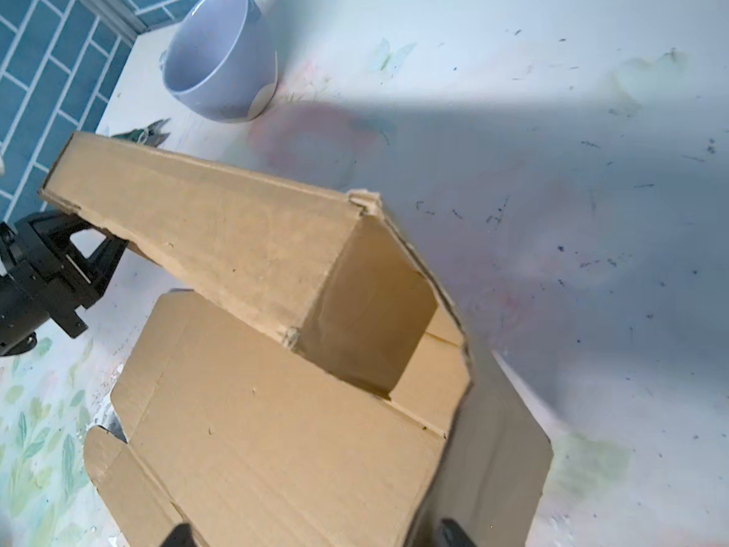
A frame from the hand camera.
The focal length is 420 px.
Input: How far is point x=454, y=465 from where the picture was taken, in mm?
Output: 115
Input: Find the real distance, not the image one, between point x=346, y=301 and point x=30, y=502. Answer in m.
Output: 0.522
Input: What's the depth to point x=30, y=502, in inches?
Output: 16.4
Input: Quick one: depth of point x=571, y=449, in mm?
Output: 234
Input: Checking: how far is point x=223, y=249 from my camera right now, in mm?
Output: 157
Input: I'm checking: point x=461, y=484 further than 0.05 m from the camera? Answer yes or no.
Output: Yes.
